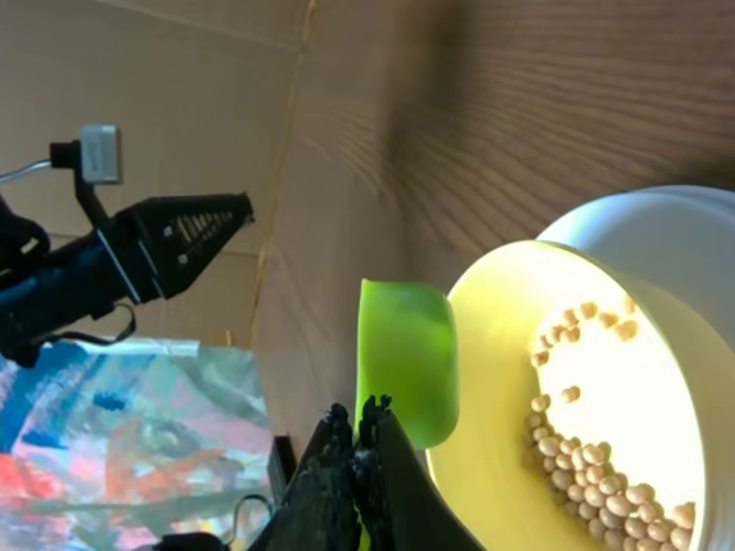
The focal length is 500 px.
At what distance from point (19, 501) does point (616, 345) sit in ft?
4.148

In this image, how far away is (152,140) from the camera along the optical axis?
0.817 metres

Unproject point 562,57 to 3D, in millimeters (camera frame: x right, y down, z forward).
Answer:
(108, -121, 280)

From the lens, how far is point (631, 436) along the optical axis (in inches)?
6.81

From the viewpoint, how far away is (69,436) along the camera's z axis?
1.004 m

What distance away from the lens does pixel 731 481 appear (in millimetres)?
120

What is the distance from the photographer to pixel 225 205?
35.7 centimetres

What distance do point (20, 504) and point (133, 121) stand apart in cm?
85.6

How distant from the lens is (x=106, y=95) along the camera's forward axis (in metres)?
0.768

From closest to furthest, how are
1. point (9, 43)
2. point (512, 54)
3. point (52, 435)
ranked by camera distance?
point (512, 54) < point (9, 43) < point (52, 435)

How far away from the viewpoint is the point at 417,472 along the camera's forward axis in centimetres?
7.1

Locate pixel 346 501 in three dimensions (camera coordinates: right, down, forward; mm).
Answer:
(-3, 32, 71)

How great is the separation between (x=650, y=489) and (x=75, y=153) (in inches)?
15.05

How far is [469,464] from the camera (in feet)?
0.682

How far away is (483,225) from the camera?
1.094ft

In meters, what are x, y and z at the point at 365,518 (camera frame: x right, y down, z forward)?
(0.000, 0.036, 0.074)

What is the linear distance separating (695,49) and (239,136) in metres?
0.758

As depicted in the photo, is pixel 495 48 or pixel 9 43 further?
pixel 9 43

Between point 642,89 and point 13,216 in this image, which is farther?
point 13,216

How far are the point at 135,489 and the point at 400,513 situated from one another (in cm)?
125.4

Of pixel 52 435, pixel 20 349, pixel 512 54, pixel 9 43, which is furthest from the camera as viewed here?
pixel 52 435

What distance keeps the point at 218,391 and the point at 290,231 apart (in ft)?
1.532

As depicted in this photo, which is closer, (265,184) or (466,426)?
(466,426)
